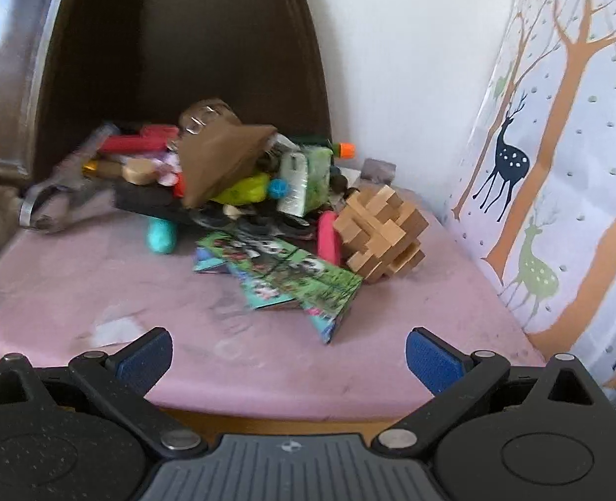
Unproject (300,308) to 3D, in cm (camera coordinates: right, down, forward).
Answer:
(-0.5, 4.2, 26.2)

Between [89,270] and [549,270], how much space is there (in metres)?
0.389

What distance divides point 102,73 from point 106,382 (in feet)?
1.429

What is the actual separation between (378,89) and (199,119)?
11.69 inches

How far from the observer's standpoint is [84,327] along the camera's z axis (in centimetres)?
19.0

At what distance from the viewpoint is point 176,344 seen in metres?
0.205

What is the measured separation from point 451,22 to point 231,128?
1.317 ft

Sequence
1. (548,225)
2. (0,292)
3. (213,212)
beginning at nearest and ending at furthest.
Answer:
(0,292) < (213,212) < (548,225)

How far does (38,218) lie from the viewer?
24.0 cm

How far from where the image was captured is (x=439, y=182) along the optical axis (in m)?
0.580

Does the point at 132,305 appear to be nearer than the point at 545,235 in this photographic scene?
Yes

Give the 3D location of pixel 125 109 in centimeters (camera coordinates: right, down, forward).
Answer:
(-23.9, -18.5, 41.9)

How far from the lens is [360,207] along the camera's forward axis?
0.309 m

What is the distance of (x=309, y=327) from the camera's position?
9.83 inches

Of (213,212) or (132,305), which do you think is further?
(213,212)

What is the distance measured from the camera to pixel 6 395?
0.063 meters

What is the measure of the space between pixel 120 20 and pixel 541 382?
20.06 inches

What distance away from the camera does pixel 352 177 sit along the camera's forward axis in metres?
0.452

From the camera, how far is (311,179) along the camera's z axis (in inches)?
11.74

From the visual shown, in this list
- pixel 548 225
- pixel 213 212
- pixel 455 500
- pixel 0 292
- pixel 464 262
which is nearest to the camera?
pixel 455 500

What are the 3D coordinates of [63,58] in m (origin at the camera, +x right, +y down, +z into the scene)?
(-0.230, -0.183, 0.260)

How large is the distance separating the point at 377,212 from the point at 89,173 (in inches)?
9.28

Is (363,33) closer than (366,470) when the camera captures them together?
No
